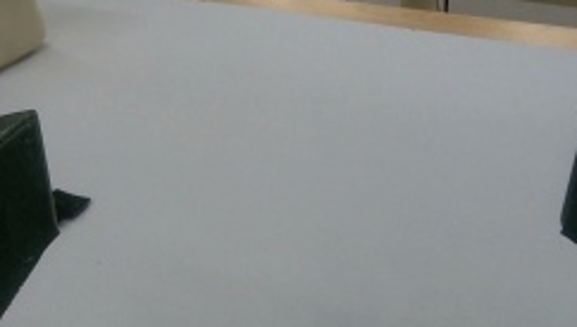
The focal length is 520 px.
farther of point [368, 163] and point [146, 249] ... point [368, 163]
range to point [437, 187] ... 26.5 centimetres
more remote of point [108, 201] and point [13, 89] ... point [13, 89]
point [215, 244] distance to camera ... 23.6 centimetres
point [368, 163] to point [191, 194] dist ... 9.5 centimetres
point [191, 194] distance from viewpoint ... 26.5 centimetres
